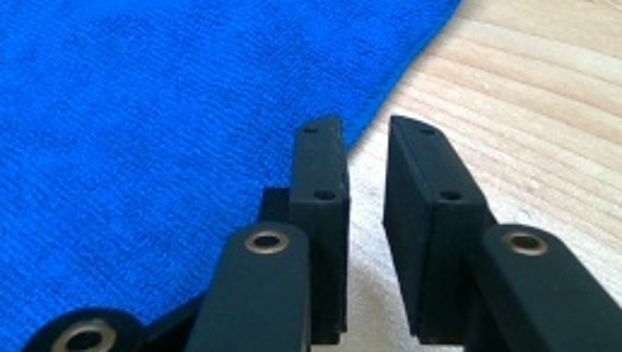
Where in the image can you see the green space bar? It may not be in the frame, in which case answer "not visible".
not visible
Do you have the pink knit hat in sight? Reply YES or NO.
NO
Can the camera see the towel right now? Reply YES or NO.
YES
